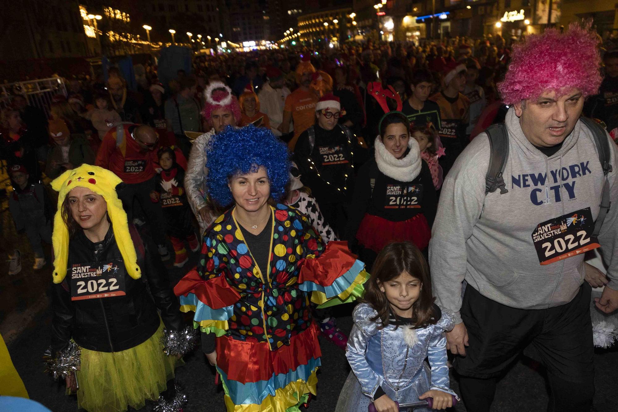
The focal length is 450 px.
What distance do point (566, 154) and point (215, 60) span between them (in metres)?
48.0

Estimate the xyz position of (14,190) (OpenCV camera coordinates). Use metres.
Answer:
(-4.15, -0.22, 6.32)

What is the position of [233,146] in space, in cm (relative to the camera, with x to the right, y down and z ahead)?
(-45, -36, 268)

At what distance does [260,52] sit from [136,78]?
4813 cm

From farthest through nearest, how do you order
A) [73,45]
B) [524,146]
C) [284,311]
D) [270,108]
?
1. [73,45]
2. [270,108]
3. [284,311]
4. [524,146]

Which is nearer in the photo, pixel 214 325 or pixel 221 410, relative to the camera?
pixel 214 325

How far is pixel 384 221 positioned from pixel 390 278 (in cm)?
173

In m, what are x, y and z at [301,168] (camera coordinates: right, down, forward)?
(-0.09, -0.43, 5.25)

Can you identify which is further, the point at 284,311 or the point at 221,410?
the point at 221,410

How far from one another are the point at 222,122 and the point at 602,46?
1052 cm

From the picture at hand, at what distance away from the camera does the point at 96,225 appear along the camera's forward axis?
9.84ft

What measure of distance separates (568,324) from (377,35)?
2388 inches

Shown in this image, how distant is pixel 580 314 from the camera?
2.58m

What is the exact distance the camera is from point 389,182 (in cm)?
422

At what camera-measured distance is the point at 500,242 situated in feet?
8.02

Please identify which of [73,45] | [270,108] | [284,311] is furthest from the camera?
[73,45]

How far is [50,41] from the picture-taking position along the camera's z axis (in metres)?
37.9

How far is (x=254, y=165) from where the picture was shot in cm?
265

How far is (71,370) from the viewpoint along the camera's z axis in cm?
295

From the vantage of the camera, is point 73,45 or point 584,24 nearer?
point 584,24

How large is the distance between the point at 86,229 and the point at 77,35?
51.0 meters

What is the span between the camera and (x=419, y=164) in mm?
4238

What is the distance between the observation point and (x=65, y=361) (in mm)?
2939
